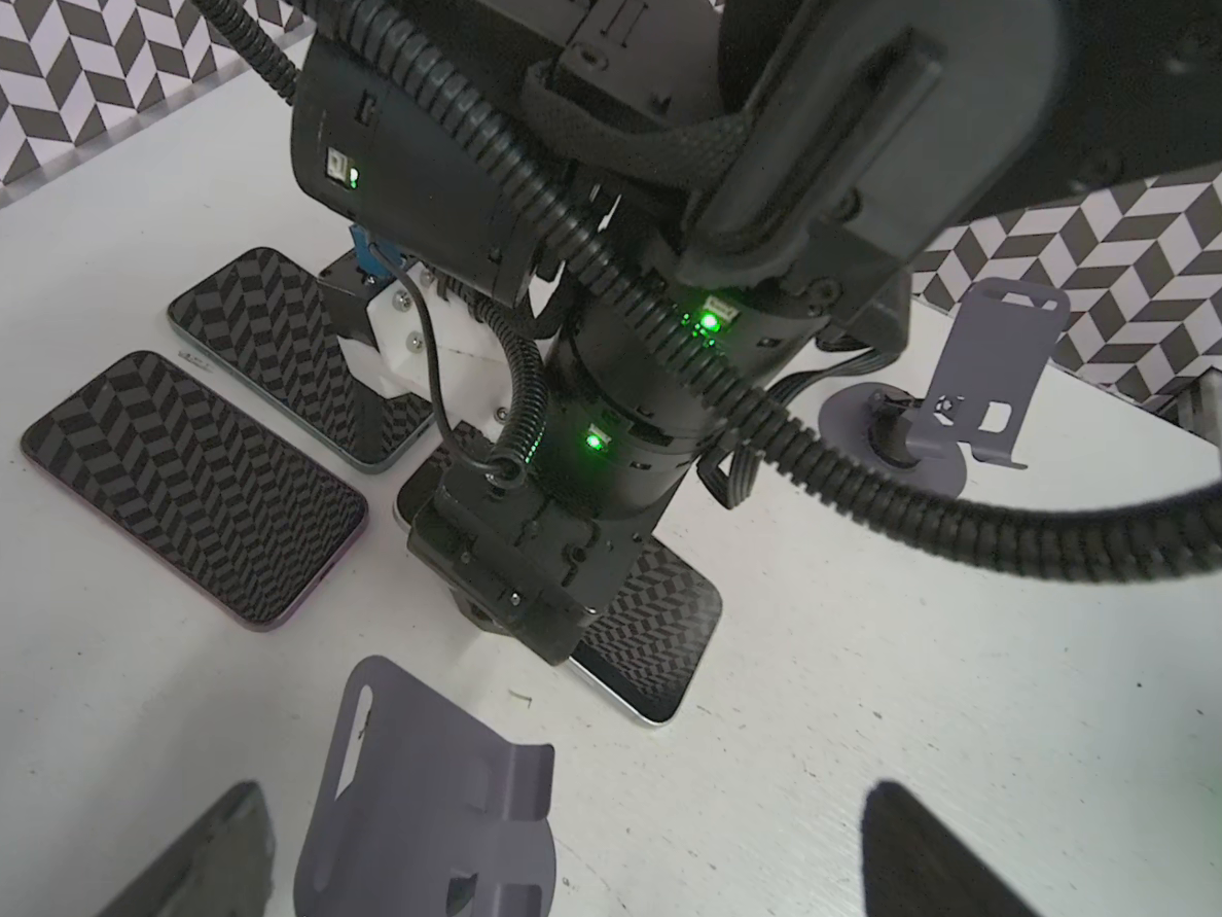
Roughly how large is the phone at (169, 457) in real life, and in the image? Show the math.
Actual size ≈ 14.8 cm
Opposite edges: (79, 388), (323, 575)
Size in pixels = √((323 - 79)² + (575 - 388)²) = 307 px
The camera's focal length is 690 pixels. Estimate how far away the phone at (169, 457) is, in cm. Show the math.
Distance = focal length · actual size / size in pixels = 690 · 14.8 / 307 = 33.3 cm
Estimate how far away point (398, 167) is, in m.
0.147
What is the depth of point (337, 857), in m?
0.156
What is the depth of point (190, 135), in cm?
45.6
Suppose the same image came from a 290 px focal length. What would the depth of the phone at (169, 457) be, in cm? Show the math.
Distance = focal length · actual size / size in pixels = 290 · 14.8 / 307 = 14.0 cm
